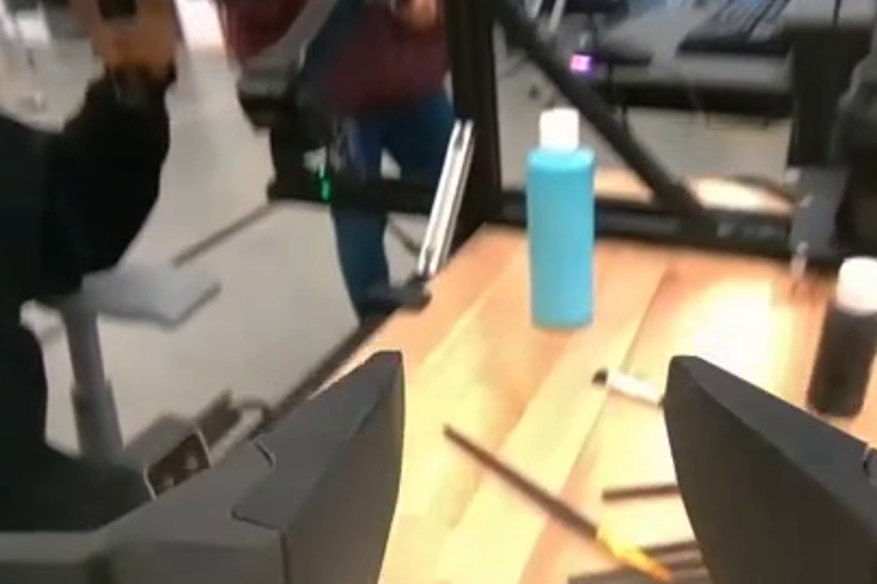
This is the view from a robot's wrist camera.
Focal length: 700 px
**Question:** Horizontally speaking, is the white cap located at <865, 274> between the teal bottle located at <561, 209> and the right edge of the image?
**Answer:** yes

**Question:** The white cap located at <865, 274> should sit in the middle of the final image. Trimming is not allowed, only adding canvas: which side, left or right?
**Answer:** right

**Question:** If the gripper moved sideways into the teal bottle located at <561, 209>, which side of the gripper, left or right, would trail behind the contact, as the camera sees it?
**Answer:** left

